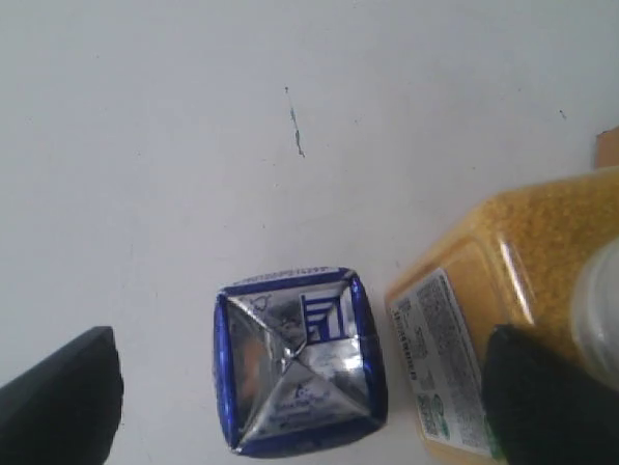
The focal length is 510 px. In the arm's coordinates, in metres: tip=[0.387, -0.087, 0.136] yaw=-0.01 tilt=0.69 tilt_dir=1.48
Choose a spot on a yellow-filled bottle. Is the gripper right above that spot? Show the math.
Yellow-filled bottle: pixel (485, 312)
Going straight down, the gripper lands at: (296, 369)
Error right in the picture: about 0.046 m
Error up in the picture: about 0.012 m
Picture right, in the arm's axes = (cos(yaw), sin(yaw)) = (cos(-0.01), sin(-0.01)) = (1.000, -0.010)
Picture up, in the arm's axes = (-sin(yaw), cos(yaw)) = (0.010, 1.000)
Move = error right * picture right + error up * picture up = 0.046 * (1.000, -0.010) + 0.012 * (0.010, 1.000) = (0.046, 0.012) m
New position = tip + move = (0.387, -0.087) + (0.046, 0.012) = (0.433, -0.075) m
Distance to move = sqrt(0.046^2 + 0.012^2) = 0.048 m
Lined up (within 0.02 m)? 0.048 >= 0.02, so no
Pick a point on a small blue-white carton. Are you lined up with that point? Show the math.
Small blue-white carton: pixel (299, 358)
Going straight down, the gripper lands at: (296, 369)
Error right in the picture: about 0.001 m
Error up in the picture: about 0.003 m
Picture right, in the arm's axes = (cos(yaw), sin(yaw)) = (cos(-0.01), sin(-0.01)) = (1.000, -0.010)
Picture up, in the arm's axes = (-sin(yaw), cos(yaw)) = (0.010, 1.000)
Move = error right * picture right + error up * picture up = 0.001 * (1.000, -0.010) + 0.003 * (0.010, 1.000) = (0.001, 0.003) m
New position = tip + move = (0.387, -0.087) + (0.001, 0.003) = (0.388, -0.084) m
Distance to move = sqrt(0.001^2 + 0.003^2) = 0.003 m
Lined up (within 0.02 m)? 0.003 < 0.02, so yes
